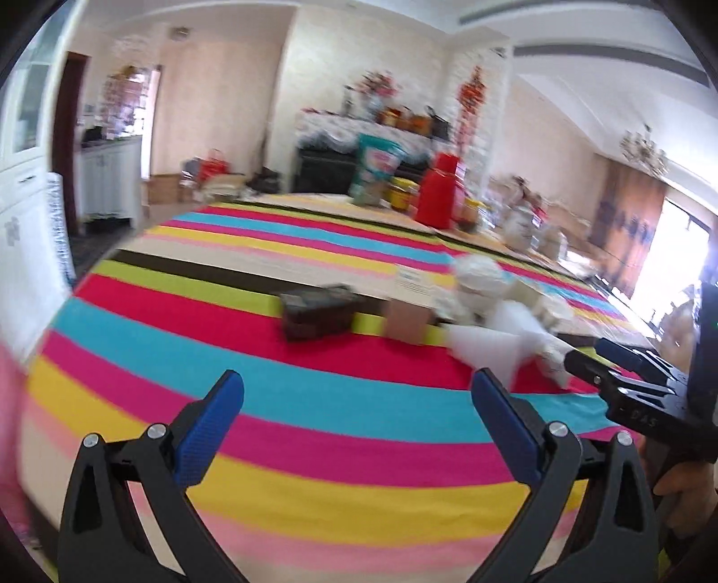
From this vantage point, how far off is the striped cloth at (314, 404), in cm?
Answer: It's 20.8 centimetres away.
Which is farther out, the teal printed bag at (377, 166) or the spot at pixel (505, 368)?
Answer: My answer is the teal printed bag at (377, 166).
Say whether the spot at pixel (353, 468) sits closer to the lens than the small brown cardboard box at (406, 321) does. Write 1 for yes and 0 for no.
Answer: 1
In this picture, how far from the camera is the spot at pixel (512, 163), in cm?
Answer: It's about 295.4 centimetres away.
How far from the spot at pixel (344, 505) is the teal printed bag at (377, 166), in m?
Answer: Straight line: 0.813 metres.
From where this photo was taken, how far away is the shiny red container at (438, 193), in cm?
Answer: Close to 72.2 centimetres.
